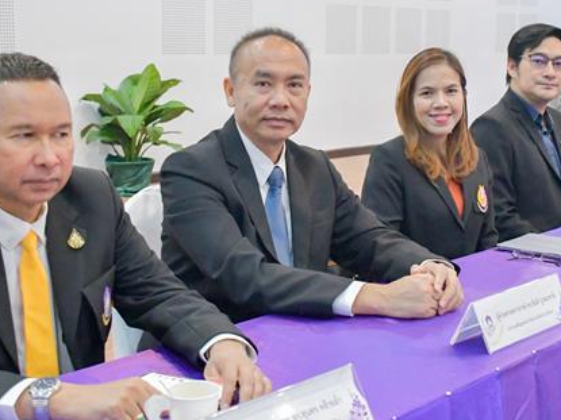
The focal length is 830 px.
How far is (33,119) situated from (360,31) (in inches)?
307

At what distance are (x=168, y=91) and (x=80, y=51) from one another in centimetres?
86

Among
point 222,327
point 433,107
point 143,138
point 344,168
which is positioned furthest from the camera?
point 344,168

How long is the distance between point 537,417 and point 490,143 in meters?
1.77

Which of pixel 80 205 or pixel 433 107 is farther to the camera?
pixel 433 107

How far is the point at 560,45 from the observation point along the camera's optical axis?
3.22 meters

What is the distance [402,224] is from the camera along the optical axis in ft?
8.71

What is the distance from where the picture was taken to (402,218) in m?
2.63

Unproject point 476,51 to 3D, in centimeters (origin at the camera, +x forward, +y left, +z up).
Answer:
(1039, -251, 203)

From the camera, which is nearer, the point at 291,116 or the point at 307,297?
the point at 307,297

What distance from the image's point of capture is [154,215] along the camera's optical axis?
7.51 feet

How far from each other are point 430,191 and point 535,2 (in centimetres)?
960

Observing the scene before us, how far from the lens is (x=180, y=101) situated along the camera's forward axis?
726cm

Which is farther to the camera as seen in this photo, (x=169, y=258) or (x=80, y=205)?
(x=169, y=258)

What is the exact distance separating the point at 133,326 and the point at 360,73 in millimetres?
7594

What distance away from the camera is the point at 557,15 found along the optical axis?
11734mm

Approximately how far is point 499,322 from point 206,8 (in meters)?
6.34

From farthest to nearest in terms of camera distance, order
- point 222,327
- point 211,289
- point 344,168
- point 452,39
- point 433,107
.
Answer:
1. point 452,39
2. point 344,168
3. point 433,107
4. point 211,289
5. point 222,327

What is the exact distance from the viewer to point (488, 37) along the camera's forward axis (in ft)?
34.6

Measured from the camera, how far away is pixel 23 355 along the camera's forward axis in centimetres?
152

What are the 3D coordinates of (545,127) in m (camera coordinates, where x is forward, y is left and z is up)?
(3.15, -1.03, 0.32)

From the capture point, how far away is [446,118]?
2.61 meters

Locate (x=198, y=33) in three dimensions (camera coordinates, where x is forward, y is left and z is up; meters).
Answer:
(7.39, 0.73, 1.58)
